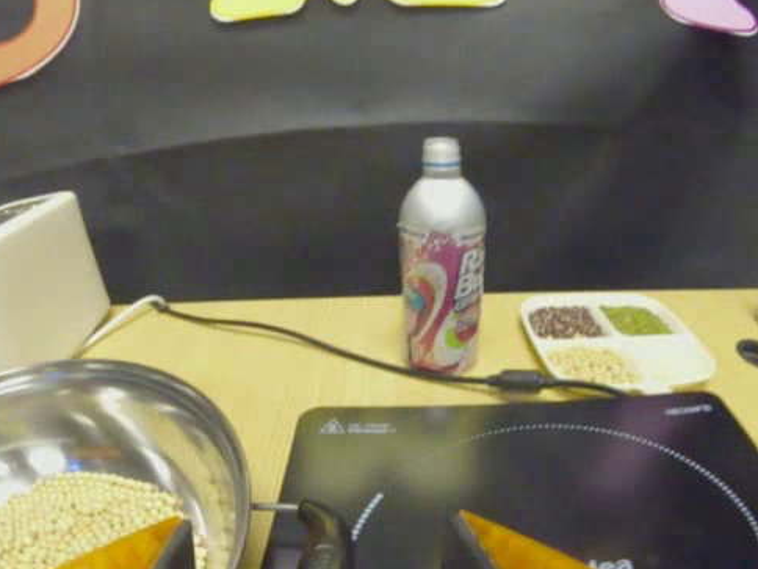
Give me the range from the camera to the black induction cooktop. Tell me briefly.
It's 7.1 inches away.
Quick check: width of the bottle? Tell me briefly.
About 2.4 inches, judging by the image.
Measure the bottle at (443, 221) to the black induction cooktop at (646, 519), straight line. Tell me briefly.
Estimated: 9.7 inches.
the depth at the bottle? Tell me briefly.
13.0 inches.
